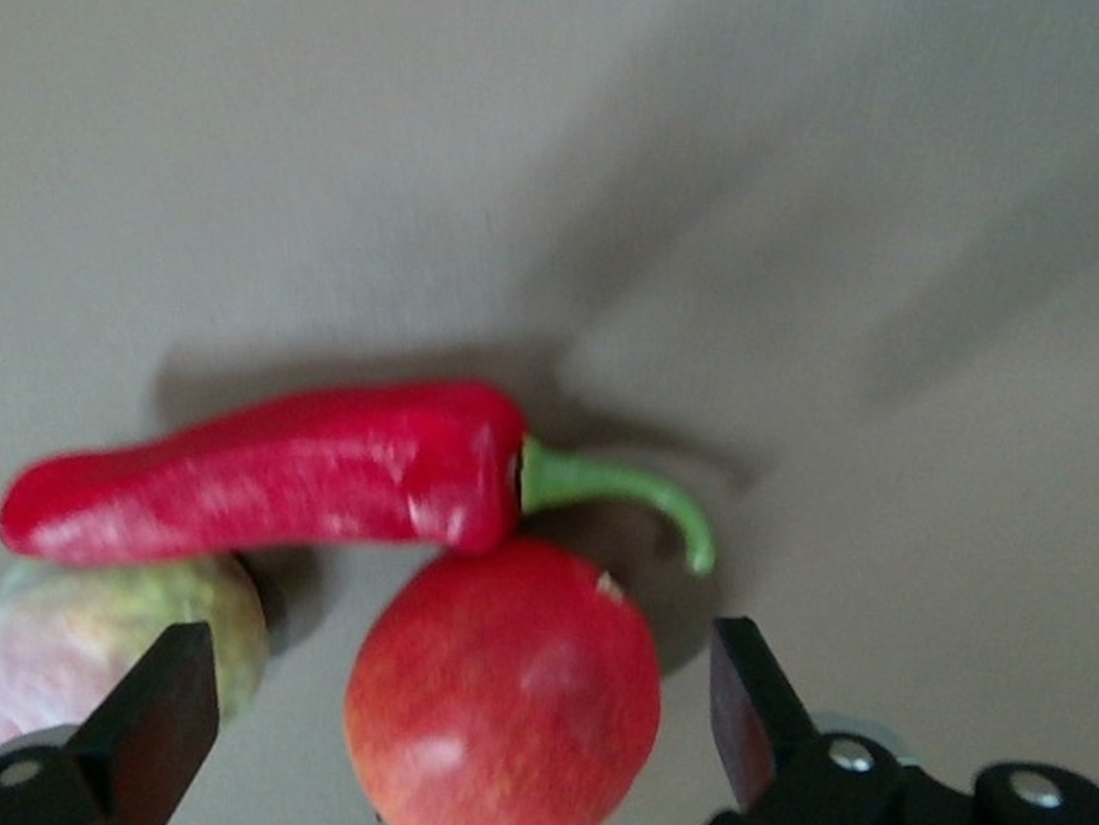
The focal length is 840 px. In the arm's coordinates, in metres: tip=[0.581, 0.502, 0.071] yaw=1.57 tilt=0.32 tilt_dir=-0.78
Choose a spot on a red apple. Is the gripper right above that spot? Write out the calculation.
Red apple: at (502, 695)
Spot straight below the gripper: (508, 533)
Gap right in the picture ≈ 0.006 m
Gap up in the picture ≈ -0.018 m
Picture right, in the arm's axes = (cos(yaw), sin(yaw)) = (cos(1.57), sin(1.57)) = (0.001, 1.000)
Picture up, in the arm's axes = (-sin(yaw), cos(yaw)) = (-1.000, 0.001)
Move = gap right · picture right + gap up · picture up = 0.006 · (0.001, 1.000) + (-0.018) · (-1.000, 0.001) = (0.018, 0.006) m
Target = tip + move = (0.581, 0.502) + (0.018, 0.006) = (0.599, 0.508) m
Length of the move = √(0.018² + 0.006²) = 0.019 m
Lined up (within 0.02 m)? 0.019 < 0.02, so yes
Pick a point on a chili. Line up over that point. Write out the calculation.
Chili: at (439, 463)
Spot straight below the gripper: (508, 533)
Gap right in the picture ≈ -0.015 m
Gap up in the picture ≈ 0.019 m
Picture right, in the arm's axes = (cos(yaw), sin(yaw)) = (cos(1.57), sin(1.57)) = (0.001, 1.000)
Picture up, in the arm's axes = (-sin(yaw), cos(yaw)) = (-1.000, 0.001)
Move = gap right · picture right + gap up · picture up = -0.015 · (0.001, 1.000) + 0.019 · (-1.000, 0.001) = (-0.019, -0.015) m
Target = tip + move = (0.581, 0.502) + (-0.019, -0.015) = (0.562, 0.487) m
Length of the move = √((-0.019)² + (-0.015)²) = 0.024 m
Already lined up (within 0.02 m)? 0.024 ≥ 0.02, so no
